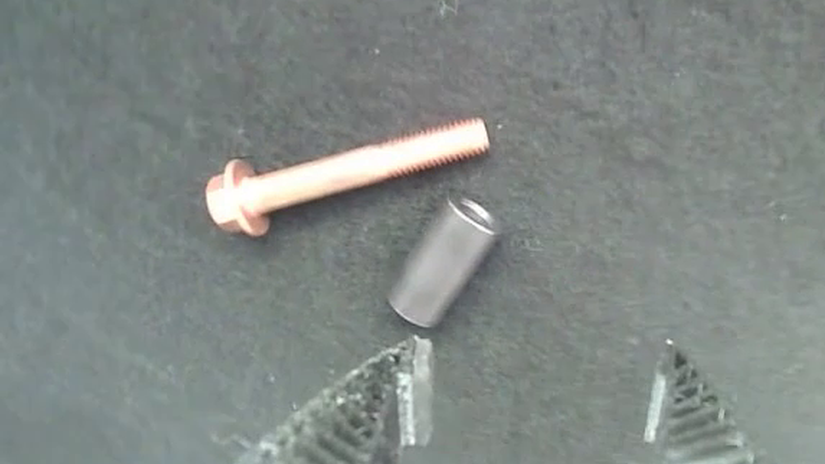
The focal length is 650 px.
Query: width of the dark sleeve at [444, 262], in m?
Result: Just about 0.016 m.
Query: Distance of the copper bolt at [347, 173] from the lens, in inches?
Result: That's 6.6 in.
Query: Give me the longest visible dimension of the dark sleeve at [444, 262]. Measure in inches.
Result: It comes to about 1.5 in.
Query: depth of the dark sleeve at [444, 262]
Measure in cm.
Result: Estimated at 16.9 cm.
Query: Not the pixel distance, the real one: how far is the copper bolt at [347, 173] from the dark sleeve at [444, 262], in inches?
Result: roughly 1.3 in
